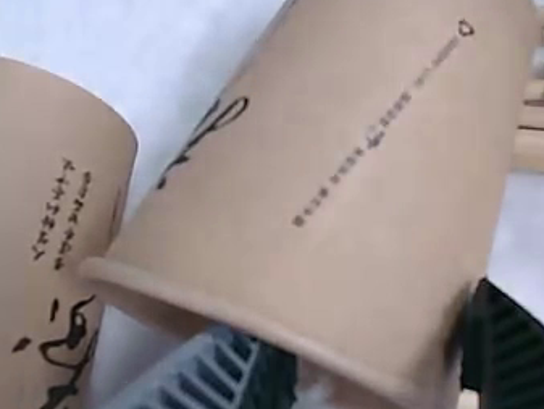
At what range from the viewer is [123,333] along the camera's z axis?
0.567 ft

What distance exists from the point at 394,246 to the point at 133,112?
9.8 centimetres

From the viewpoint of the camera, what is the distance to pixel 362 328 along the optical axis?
0.103 meters

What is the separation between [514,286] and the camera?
15.6cm

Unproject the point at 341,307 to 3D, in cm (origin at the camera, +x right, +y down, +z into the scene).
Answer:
(1.0, 1.4, 10.2)

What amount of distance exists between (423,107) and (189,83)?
83 millimetres

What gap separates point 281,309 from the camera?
0.329 feet

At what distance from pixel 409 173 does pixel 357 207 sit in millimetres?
11

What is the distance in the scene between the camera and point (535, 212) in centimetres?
15.8

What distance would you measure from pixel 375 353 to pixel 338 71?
0.142ft

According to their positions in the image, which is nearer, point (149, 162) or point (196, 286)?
point (196, 286)

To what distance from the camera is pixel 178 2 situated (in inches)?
7.42

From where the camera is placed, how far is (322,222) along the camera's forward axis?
0.343 feet

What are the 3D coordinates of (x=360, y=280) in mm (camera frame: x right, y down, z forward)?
(13, 11, 104)

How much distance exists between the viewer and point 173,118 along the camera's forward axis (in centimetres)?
18.2

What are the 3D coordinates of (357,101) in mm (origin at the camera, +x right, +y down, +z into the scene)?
(13, -16, 112)

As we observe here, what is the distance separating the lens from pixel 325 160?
0.108m

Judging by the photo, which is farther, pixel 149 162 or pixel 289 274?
pixel 149 162
